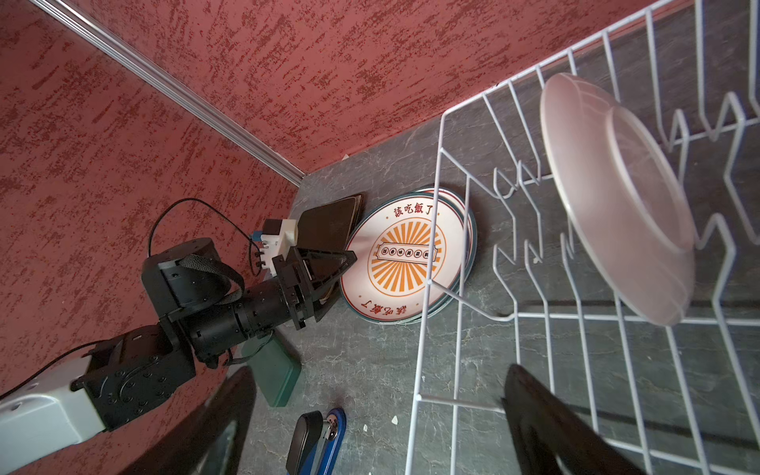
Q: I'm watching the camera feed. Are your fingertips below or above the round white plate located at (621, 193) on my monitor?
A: below
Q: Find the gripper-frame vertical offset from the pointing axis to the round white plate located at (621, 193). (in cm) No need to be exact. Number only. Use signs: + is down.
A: -4
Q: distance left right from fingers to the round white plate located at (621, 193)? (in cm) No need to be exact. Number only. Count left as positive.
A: -14
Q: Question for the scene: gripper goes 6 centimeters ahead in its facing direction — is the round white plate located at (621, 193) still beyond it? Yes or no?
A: yes
